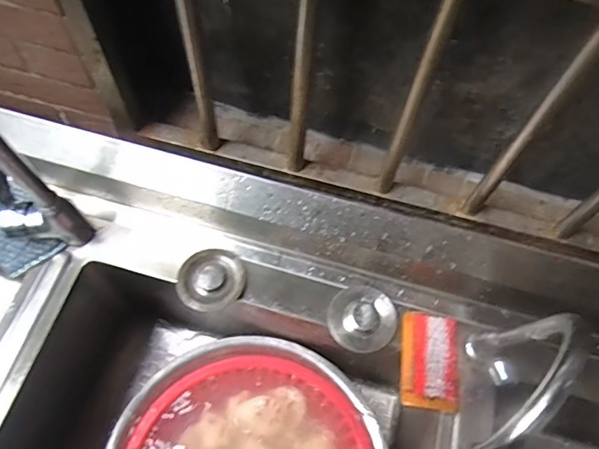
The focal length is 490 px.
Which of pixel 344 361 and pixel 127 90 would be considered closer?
pixel 127 90

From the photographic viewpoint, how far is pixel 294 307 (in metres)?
0.629

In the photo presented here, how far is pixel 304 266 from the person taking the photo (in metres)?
0.654

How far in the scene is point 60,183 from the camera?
68.1 cm

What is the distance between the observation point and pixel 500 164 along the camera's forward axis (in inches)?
19.51

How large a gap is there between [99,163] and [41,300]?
189 millimetres

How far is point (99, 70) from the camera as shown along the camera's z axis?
0.524 meters

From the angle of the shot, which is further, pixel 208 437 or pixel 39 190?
pixel 208 437

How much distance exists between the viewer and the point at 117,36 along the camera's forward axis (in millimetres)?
502

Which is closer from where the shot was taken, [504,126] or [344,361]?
[504,126]

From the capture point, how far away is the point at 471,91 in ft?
1.644

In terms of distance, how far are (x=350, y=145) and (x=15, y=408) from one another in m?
0.516

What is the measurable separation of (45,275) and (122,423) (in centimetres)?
23.7

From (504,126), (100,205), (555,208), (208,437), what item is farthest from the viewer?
(100,205)

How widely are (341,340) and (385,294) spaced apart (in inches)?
3.22

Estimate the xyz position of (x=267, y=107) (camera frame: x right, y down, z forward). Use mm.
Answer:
(-41, -149, 625)

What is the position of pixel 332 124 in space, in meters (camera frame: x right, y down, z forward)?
(0.041, -0.123, 0.606)

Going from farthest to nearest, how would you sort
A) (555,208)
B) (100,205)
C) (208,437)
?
(100,205) > (208,437) > (555,208)

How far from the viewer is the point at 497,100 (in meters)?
0.494

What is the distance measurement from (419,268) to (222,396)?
13.86 inches

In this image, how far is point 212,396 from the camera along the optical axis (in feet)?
2.345

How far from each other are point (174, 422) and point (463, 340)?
1.356 feet

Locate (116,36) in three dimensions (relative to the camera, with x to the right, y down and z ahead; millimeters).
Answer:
(-187, -193, 501)
